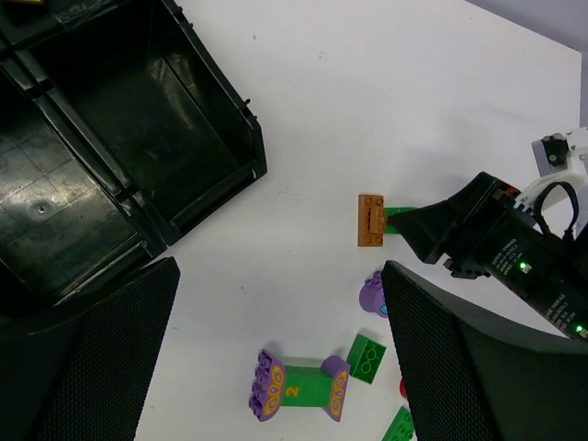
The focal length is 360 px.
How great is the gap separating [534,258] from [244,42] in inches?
13.67

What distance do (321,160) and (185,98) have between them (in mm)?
162

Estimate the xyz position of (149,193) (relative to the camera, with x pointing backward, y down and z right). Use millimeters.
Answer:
(-342, -28, -137)

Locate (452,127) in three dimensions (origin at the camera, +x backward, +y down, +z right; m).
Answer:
(-0.504, -0.135, 0.226)

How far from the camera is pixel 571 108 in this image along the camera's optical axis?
62.0cm

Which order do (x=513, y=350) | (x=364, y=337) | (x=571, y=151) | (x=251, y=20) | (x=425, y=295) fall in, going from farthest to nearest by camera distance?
(x=364, y=337)
(x=251, y=20)
(x=571, y=151)
(x=425, y=295)
(x=513, y=350)

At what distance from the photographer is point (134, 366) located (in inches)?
4.38

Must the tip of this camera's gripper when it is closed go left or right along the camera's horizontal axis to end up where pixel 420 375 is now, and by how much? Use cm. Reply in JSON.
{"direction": "right", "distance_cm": 4.4}

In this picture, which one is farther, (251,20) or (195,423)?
(251,20)

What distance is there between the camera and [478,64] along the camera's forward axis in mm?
527

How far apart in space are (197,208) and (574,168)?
327mm

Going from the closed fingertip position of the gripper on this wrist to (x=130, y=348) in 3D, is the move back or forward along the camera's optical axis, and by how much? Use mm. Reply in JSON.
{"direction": "back", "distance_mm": 40}

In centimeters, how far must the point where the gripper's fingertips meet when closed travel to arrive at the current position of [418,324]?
6.2

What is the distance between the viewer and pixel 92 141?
0.839ft

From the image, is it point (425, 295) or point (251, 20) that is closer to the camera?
point (425, 295)

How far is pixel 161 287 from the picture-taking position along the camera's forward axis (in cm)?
13.3

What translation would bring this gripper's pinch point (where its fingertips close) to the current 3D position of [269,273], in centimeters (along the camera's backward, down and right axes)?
(-24.4, 3.7, -1.9)

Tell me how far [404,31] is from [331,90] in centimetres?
14.8

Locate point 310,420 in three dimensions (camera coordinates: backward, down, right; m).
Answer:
(-0.412, 0.228, 0.020)

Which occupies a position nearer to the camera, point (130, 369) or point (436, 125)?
point (130, 369)

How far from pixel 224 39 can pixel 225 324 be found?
29.9 centimetres

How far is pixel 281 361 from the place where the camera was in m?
0.40

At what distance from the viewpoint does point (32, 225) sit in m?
0.30

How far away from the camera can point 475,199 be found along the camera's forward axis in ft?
1.06

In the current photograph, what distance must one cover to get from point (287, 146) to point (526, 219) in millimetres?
246

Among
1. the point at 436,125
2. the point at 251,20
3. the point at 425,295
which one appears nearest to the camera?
the point at 425,295

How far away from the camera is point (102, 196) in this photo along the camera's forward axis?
0.33 m
